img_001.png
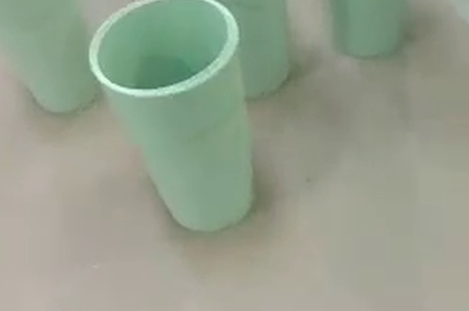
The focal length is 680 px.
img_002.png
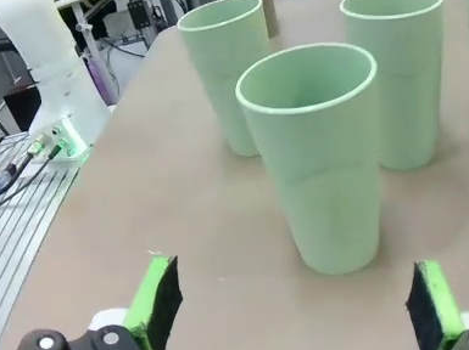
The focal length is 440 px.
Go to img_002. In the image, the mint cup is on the right.
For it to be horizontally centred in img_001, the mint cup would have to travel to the right.
